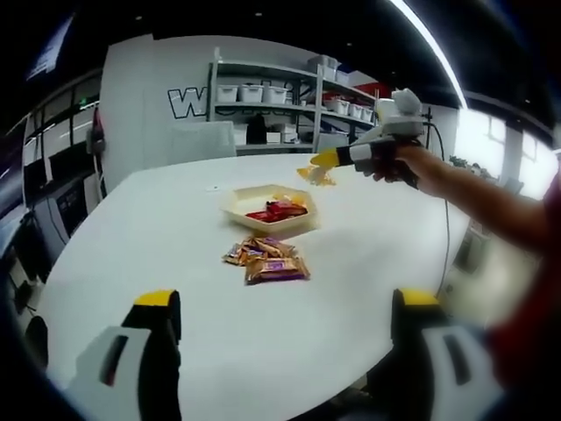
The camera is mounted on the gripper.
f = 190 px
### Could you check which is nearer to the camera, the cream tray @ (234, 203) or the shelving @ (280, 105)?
cream tray

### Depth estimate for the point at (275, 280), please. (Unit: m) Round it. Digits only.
0.25

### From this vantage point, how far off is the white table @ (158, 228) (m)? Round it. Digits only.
0.34

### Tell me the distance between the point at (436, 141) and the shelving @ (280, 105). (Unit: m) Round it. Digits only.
4.47

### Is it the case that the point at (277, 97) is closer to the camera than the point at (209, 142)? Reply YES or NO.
NO.

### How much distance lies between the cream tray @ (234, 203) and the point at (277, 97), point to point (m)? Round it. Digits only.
2.27

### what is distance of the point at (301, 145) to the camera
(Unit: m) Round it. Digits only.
2.60

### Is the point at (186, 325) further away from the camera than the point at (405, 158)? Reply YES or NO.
NO.

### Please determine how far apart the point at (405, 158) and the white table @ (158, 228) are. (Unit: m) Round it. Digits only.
0.48

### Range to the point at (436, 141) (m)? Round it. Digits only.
3.59

